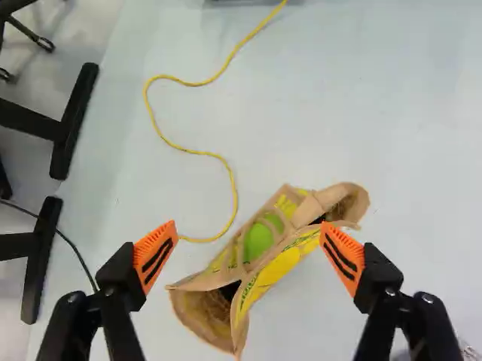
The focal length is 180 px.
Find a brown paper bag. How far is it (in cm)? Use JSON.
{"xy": [213, 300], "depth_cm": 48.7}
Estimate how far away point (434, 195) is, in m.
0.587
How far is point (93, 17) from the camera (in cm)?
93.4
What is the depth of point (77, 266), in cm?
78.1
